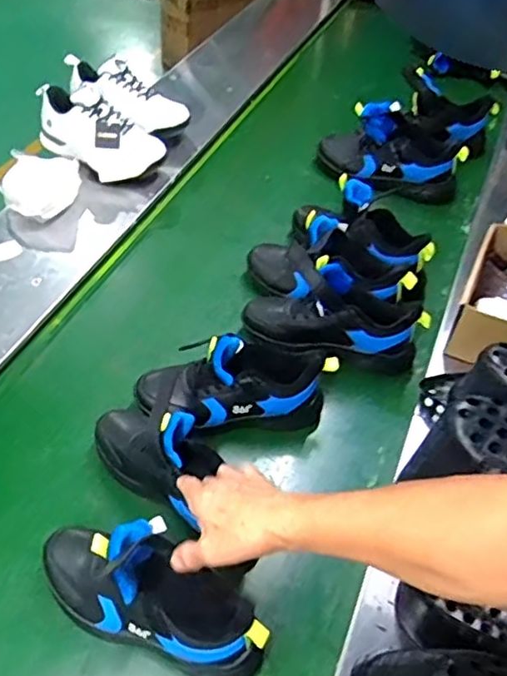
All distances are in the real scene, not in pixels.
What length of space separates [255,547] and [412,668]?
163mm

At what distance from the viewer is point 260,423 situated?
0.850 meters

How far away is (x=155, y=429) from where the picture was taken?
0.689m

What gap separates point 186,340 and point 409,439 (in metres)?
0.353

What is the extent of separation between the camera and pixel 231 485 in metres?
0.574

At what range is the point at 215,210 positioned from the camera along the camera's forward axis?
1.228 m

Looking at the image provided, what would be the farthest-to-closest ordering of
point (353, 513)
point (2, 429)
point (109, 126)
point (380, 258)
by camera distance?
point (109, 126) → point (380, 258) → point (2, 429) → point (353, 513)

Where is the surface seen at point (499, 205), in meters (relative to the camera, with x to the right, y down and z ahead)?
(0.454, -0.247, 1.212)

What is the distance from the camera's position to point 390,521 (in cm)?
45.0

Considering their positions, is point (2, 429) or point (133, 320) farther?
point (133, 320)

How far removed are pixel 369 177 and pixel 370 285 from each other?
0.458 metres

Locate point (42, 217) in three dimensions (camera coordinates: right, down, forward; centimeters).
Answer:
(-40.2, -22.8, 112.3)

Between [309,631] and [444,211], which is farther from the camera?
[444,211]

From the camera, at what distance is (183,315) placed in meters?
0.998

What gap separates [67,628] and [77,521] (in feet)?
0.469

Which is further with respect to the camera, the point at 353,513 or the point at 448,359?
the point at 448,359

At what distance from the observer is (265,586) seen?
2.372ft

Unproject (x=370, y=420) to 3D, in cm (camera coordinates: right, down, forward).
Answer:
(16.6, 12.0, 90.8)

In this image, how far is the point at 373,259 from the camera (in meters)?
1.040

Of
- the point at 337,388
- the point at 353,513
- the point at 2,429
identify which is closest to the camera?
the point at 353,513

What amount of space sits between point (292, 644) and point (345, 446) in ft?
0.900

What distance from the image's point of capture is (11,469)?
0.808 meters

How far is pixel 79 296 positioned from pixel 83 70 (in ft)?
2.075
